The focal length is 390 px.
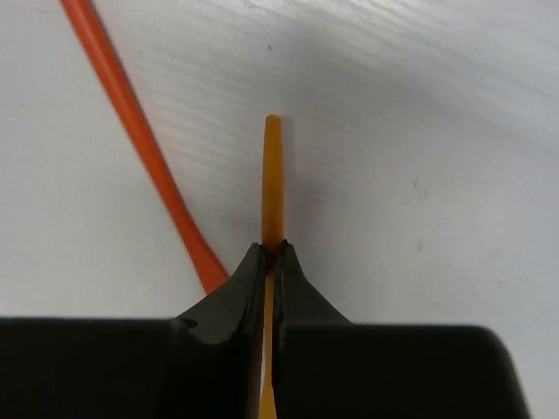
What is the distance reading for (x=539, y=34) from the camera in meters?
0.124

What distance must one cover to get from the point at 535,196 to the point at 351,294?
84mm

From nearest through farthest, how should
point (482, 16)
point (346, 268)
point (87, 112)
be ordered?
1. point (482, 16)
2. point (87, 112)
3. point (346, 268)

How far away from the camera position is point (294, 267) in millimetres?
115

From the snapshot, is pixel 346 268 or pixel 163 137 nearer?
pixel 163 137

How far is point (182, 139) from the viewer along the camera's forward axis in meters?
0.145

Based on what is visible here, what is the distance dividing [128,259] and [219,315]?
0.342 ft

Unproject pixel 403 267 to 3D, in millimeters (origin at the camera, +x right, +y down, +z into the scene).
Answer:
(53, 25, 164)

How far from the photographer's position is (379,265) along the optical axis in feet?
0.538

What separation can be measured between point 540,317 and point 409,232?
79mm

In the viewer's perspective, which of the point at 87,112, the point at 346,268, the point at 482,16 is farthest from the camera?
the point at 346,268

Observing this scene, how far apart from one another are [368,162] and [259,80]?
5.0 centimetres

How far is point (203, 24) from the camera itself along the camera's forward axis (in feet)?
0.420

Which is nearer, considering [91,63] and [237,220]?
[91,63]

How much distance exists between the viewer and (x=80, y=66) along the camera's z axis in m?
0.136

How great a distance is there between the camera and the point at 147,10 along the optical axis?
12.7 cm

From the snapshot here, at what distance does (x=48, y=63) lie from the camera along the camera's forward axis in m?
0.136

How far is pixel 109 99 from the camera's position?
0.139 metres

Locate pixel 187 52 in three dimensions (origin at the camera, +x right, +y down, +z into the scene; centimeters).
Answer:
(-3.1, -5.3, 13.2)

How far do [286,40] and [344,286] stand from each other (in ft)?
0.336

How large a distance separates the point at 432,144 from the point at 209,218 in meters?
0.091

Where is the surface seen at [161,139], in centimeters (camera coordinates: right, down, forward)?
(-4.4, -2.6, 14.6)
